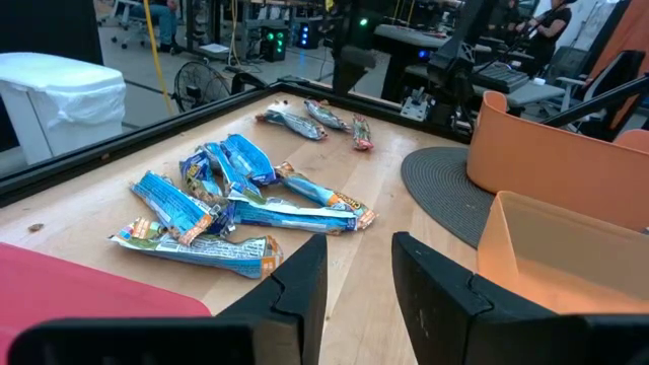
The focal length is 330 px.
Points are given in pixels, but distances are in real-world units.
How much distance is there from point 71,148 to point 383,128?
4.150 feet

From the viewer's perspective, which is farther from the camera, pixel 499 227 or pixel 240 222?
pixel 240 222

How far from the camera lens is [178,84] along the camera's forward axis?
1.851 metres

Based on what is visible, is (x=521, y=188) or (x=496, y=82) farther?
(x=496, y=82)

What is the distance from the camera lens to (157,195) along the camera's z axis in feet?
1.018

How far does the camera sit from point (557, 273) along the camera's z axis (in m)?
0.344

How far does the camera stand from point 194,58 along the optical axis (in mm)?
3533

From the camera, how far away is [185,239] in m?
0.268

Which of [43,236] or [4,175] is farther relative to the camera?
[4,175]

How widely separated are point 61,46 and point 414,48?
1760 millimetres

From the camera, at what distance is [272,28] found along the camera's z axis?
11.581 ft

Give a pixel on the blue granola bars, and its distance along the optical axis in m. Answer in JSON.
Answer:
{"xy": [219, 198], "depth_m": 0.313}

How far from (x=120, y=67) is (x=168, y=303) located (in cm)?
375.4

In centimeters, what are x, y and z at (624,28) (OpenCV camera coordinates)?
(295.3, -156.5, 323.9)

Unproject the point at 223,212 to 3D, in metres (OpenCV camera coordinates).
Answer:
(-0.094, 0.024, 0.300)

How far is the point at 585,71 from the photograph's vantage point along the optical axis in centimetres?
352.6

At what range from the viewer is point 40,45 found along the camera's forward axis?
1.540 meters

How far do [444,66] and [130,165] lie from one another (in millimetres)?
555
